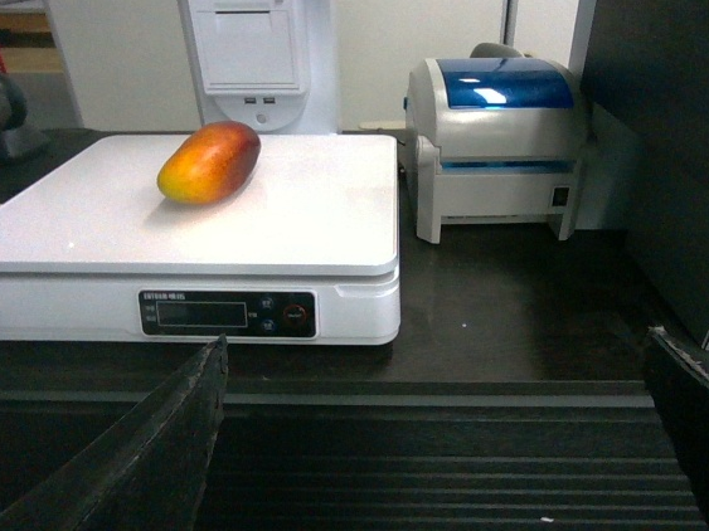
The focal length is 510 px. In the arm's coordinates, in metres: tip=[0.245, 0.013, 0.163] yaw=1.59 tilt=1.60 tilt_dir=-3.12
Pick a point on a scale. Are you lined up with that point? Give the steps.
Scale: pixel (58, 285)
Where the gripper would land, going straight down: below the picture
Offset right in the picture ≈ -0.253 m
Offset up in the picture ≈ 0.229 m
Picture right, in the arm's axes = (cos(yaw), sin(yaw)) = (cos(1.59), sin(1.59)) = (-0.019, 1.000)
Picture up, in the arm's axes = (-sin(yaw), cos(yaw)) = (-1.000, -0.019)
Move = offset right * picture right + offset up * picture up = -0.253 * (-0.019, 1.000) + 0.229 * (-1.000, -0.019) = (-0.224, -0.257) m
Goal = tip + move = (0.245, 0.013) + (-0.224, -0.257) = (0.021, -0.244) m
Length of the move = sqrt((-0.224)^2 + (-0.257)^2) = 0.341 m
Lined up (within 0.02 m)? 0.341 >= 0.02, so no
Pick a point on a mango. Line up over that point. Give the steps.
Mango: pixel (214, 160)
Where the gripper would land, going straight down: below the picture
Offset right in the picture ≈ -0.156 m
Offset up in the picture ≈ 0.322 m
Picture right, in the arm's axes = (cos(yaw), sin(yaw)) = (cos(1.59), sin(1.59)) = (-0.019, 1.000)
Picture up, in the arm's axes = (-sin(yaw), cos(yaw)) = (-1.000, -0.019)
Move = offset right * picture right + offset up * picture up = -0.156 * (-0.019, 1.000) + 0.322 * (-1.000, -0.019) = (-0.319, -0.162) m
Goal = tip + move = (0.245, 0.013) + (-0.319, -0.162) = (-0.074, -0.149) m
Length of the move = sqrt((-0.319)^2 + (-0.162)^2) = 0.358 m
Lined up before the move (within 0.02 m)? 0.358 >= 0.02, so no
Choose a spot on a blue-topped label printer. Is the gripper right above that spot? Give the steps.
Blue-topped label printer: pixel (496, 127)
Where the gripper would land, going straight down: below the picture
Offset right in the picture ≈ 0.091 m
Offset up in the picture ≈ 0.405 m
Picture right, in the arm's axes = (cos(yaw), sin(yaw)) = (cos(1.59), sin(1.59)) = (-0.019, 1.000)
Picture up, in the arm's axes = (-sin(yaw), cos(yaw)) = (-1.000, -0.019)
Move = offset right * picture right + offset up * picture up = 0.091 * (-0.019, 1.000) + 0.405 * (-1.000, -0.019) = (-0.407, 0.083) m
Goal = tip + move = (0.245, 0.013) + (-0.407, 0.083) = (-0.162, 0.096) m
Length of the move = sqrt((-0.407)^2 + 0.083^2) = 0.415 m
Lined up (within 0.02 m)? 0.415 >= 0.02, so no
